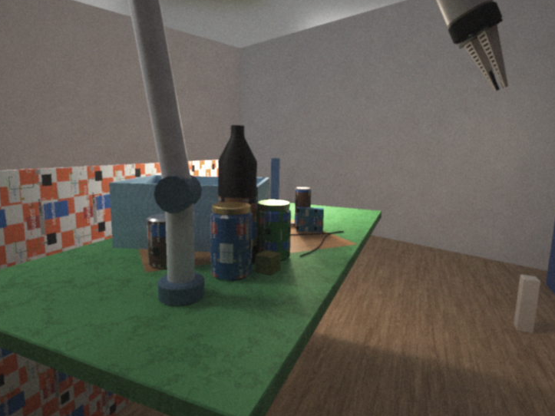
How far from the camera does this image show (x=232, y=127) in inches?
29.13

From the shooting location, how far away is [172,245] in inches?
22.22

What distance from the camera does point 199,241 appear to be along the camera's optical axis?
2.816 ft

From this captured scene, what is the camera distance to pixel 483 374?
1.57 meters

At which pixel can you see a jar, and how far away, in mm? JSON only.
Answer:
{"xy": [231, 241], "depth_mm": 659}

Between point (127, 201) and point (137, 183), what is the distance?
55mm

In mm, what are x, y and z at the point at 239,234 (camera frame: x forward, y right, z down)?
(661, -75, 51)

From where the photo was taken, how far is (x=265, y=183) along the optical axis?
0.97 meters

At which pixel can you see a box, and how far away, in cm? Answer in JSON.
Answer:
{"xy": [310, 219], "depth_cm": 108.4}

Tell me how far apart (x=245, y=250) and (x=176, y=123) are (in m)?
0.28

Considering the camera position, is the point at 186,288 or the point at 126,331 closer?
the point at 126,331

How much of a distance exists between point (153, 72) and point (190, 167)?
1.07 meters

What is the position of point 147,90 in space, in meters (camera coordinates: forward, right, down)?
(0.527, -0.205, -0.185)

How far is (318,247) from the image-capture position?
36.19 inches

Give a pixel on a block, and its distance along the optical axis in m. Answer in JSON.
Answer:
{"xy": [268, 262], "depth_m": 0.710}

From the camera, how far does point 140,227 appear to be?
865 mm

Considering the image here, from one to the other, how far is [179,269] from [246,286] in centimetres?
14.3

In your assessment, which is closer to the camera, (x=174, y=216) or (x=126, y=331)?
(x=126, y=331)

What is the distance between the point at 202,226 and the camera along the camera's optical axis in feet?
2.79

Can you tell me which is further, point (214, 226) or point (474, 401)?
point (474, 401)
